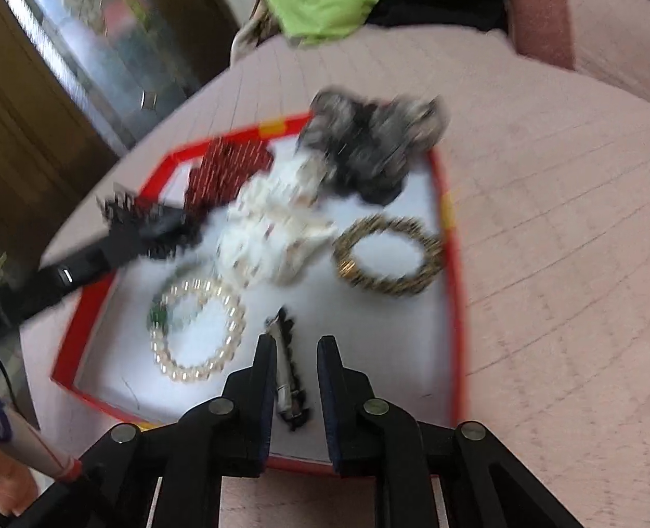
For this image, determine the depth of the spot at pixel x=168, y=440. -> Maybe 6.5 cm.
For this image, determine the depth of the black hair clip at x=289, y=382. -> I'd estimate 15.0 cm.
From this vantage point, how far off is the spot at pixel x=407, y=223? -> Approximately 19.1 cm.
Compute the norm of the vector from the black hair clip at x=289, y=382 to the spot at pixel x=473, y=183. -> Best guess: 18.5 cm.
